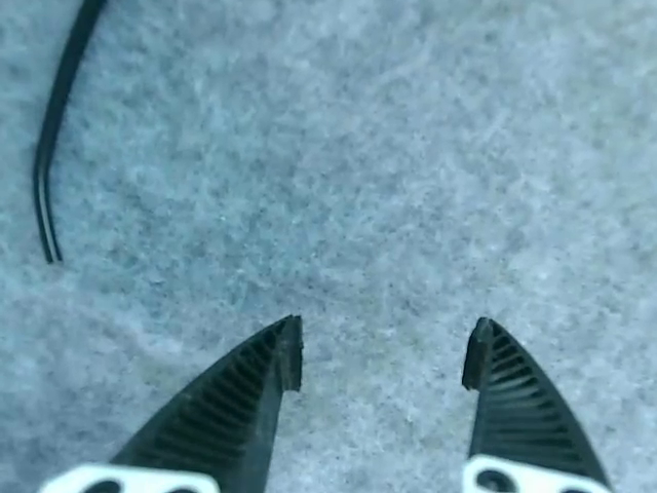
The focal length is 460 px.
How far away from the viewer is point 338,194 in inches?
4.90

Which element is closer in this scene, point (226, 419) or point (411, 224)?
point (226, 419)

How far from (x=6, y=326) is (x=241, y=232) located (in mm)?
65

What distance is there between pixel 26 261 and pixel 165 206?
0.038m

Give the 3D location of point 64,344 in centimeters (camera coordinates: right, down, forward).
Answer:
(-7.2, 2.6, 12.2)

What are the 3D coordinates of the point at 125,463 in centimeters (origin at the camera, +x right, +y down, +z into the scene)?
(-3.5, 3.6, 7.7)

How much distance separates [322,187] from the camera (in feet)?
0.406

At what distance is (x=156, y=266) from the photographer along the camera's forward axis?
0.122 metres

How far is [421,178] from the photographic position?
0.414ft

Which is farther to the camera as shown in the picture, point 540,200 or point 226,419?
point 540,200

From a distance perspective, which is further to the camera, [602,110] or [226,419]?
[602,110]

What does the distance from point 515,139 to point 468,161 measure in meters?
0.015

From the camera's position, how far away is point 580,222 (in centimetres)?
13.3

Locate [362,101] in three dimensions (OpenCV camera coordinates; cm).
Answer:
(0.6, -3.8, 12.2)

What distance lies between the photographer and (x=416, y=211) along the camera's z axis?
0.418ft

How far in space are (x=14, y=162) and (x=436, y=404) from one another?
0.129 metres

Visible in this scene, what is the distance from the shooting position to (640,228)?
0.135 metres

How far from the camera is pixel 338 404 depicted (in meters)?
0.132

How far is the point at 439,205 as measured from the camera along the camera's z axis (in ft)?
0.419

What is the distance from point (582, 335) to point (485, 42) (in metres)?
0.088

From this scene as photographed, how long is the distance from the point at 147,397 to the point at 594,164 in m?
0.140
